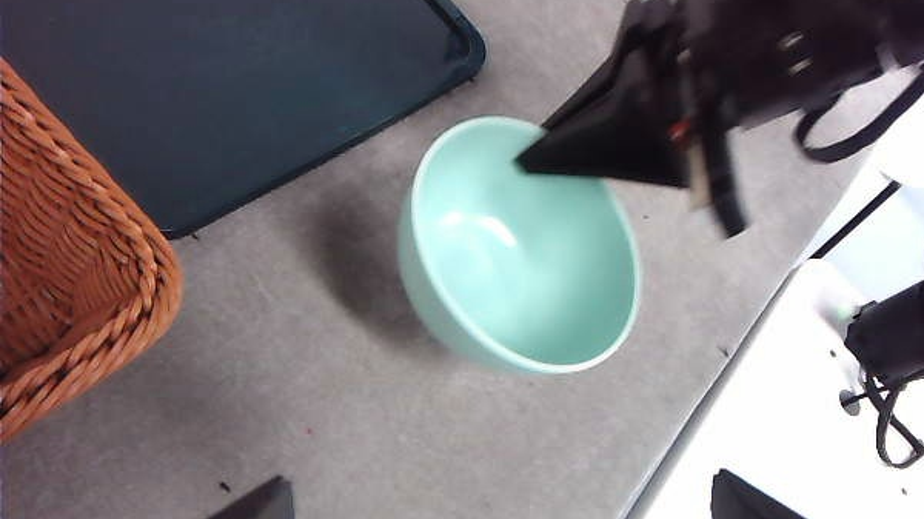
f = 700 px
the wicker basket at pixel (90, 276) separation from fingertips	23.1 centimeters.
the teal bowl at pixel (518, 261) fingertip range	26.7 centimeters.
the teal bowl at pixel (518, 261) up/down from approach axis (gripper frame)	Down 3.0 centimeters.
